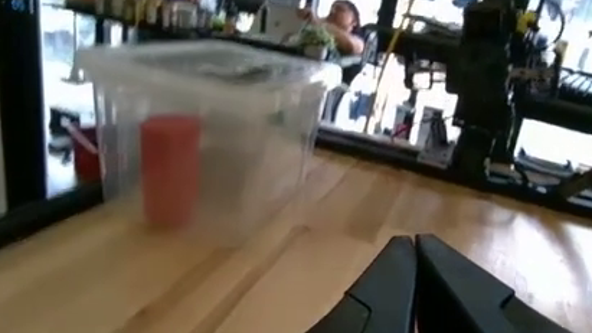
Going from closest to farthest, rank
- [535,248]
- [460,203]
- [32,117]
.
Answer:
[535,248] < [460,203] < [32,117]

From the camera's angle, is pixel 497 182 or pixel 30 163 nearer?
pixel 497 182

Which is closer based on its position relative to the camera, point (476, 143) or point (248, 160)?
point (248, 160)

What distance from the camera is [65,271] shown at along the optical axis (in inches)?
15.02

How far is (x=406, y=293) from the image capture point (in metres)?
0.071

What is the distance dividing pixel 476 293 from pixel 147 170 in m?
0.413

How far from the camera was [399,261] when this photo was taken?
8.4cm

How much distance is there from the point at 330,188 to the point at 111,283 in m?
0.295

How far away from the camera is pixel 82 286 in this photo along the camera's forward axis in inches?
14.38

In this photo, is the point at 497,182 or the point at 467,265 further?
the point at 497,182

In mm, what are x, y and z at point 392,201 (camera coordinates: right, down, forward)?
(123, 44, 580)

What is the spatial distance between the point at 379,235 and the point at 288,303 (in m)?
0.153

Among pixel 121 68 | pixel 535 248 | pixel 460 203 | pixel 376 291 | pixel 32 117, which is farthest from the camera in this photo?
pixel 32 117

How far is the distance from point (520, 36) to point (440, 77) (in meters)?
0.105

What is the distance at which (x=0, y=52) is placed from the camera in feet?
5.196

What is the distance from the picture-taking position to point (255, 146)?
0.426 m

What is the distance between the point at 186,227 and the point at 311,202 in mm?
155

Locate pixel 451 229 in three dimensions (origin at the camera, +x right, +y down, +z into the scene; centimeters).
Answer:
(17.7, 7.2, 51.1)

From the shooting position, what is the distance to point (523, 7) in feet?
1.753

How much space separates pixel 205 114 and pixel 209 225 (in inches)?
4.16

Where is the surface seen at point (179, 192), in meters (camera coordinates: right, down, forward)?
(-0.105, 0.024, 0.445)

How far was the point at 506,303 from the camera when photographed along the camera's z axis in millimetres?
65

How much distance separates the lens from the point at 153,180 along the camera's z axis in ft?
1.472
